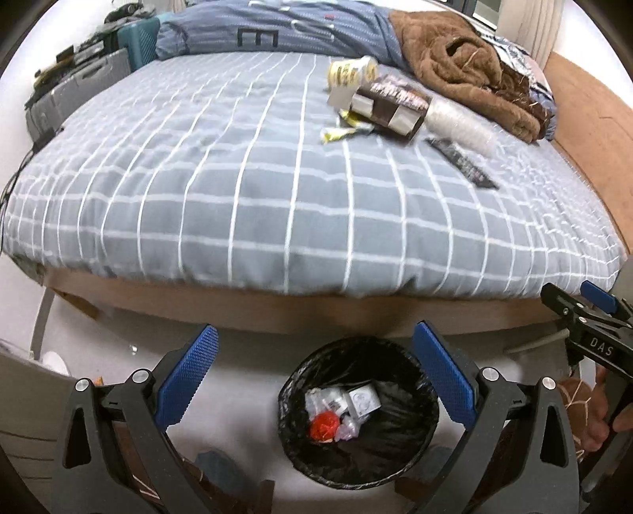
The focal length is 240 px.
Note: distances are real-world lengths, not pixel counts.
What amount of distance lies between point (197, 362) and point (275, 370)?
0.56m

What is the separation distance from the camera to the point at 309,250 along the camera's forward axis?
19.2 cm

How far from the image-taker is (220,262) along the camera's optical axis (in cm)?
19.7

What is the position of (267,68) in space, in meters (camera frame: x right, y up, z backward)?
(-0.116, 0.475, -0.457)

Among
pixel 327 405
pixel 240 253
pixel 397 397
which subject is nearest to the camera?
pixel 240 253

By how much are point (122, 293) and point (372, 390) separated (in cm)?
57.1

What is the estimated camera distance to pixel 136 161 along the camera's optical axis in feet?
0.67

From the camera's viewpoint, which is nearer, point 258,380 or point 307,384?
point 307,384

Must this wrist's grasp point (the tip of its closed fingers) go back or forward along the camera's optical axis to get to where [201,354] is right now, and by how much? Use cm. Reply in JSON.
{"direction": "back", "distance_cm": 4.0}

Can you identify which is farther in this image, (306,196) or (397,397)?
(397,397)

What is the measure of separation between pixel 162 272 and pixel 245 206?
0.343 feet

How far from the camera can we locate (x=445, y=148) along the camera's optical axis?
29.1 centimetres

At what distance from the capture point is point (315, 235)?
0.19 m

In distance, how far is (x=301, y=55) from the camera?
0.62 metres

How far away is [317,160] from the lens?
0.22 m

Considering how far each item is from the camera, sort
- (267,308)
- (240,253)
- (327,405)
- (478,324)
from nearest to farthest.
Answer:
(240,253) → (267,308) → (478,324) → (327,405)

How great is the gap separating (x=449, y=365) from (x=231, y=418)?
0.63 metres

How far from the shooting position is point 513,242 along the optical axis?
0.21m

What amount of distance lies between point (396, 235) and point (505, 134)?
0.65 m

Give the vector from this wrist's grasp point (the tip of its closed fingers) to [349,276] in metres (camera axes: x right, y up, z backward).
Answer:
(0.028, 0.022, -0.063)

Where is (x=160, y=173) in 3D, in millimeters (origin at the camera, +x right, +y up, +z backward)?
(-154, 87, -198)

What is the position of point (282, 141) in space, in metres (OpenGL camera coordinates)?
(-0.033, 0.123, -0.230)

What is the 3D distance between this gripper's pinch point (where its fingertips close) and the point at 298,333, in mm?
279

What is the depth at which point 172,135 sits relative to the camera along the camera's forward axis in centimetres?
23.2

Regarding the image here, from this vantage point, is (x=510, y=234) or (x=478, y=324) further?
(x=478, y=324)

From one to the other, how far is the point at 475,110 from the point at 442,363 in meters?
0.82

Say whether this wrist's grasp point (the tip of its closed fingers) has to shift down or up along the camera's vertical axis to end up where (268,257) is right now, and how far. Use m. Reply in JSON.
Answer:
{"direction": "up", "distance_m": 0.036}
